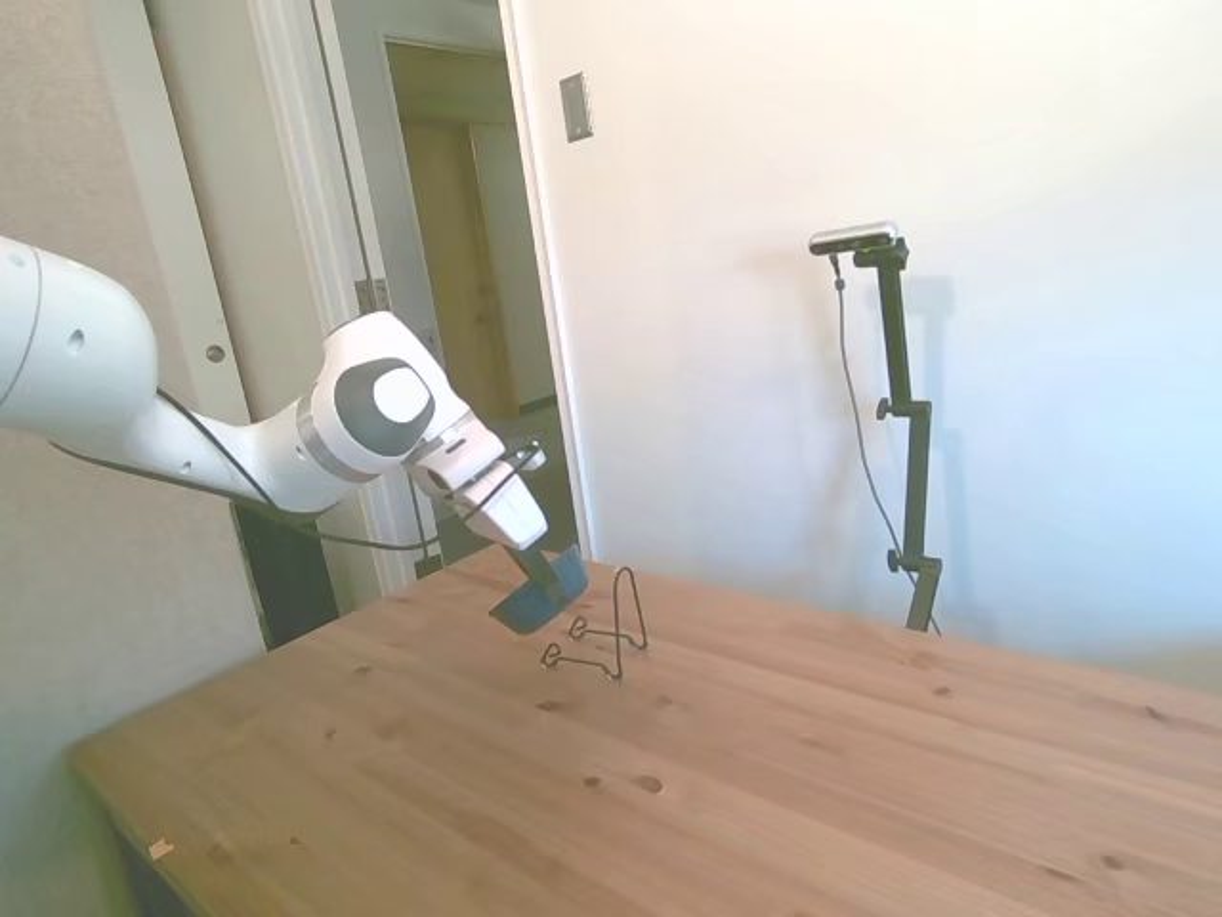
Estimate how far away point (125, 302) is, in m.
0.466
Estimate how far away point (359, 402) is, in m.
0.619
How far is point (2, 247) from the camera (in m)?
0.424
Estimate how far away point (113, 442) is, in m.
0.502
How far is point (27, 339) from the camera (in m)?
0.419
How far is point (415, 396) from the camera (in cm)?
66.5
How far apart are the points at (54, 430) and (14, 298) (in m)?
0.087
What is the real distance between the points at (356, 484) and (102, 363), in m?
0.243
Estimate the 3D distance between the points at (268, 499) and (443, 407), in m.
0.177
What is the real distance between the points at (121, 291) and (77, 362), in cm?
6.0
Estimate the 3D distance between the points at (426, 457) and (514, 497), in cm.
10.0
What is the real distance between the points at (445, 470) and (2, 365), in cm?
33.4
